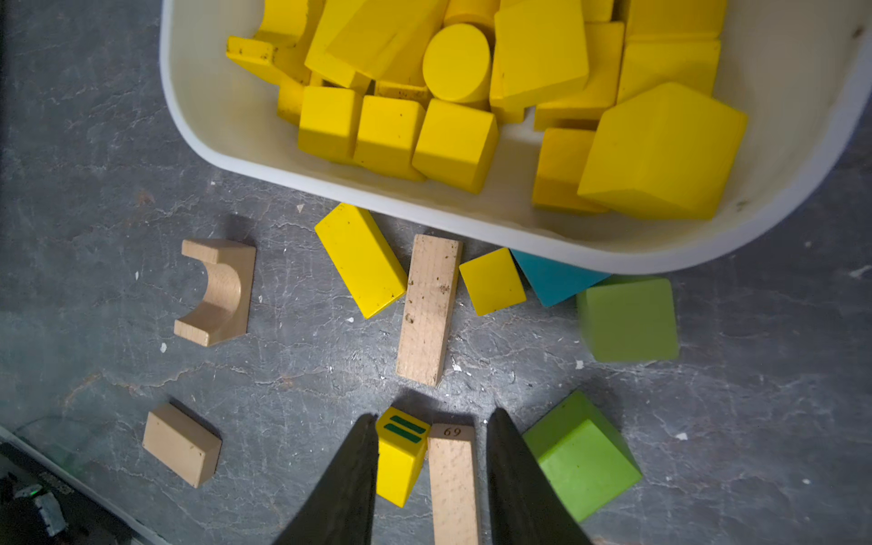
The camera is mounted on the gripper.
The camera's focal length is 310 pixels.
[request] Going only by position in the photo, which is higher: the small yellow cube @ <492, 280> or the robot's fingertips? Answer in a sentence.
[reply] In the photo, the small yellow cube @ <492, 280> appears higher than the robot's fingertips.
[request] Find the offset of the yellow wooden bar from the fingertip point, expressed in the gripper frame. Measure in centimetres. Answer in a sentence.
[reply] 3.9 cm to the left, 1.2 cm up and 9.4 cm forward to get there.
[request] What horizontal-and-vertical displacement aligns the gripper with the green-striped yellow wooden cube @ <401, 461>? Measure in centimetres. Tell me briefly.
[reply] Go 1.5 cm to the left and 6.7 cm down.
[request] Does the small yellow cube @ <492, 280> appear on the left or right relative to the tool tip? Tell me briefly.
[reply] right
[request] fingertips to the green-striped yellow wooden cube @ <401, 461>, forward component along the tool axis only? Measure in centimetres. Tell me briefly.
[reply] Approx. 3.5 cm.
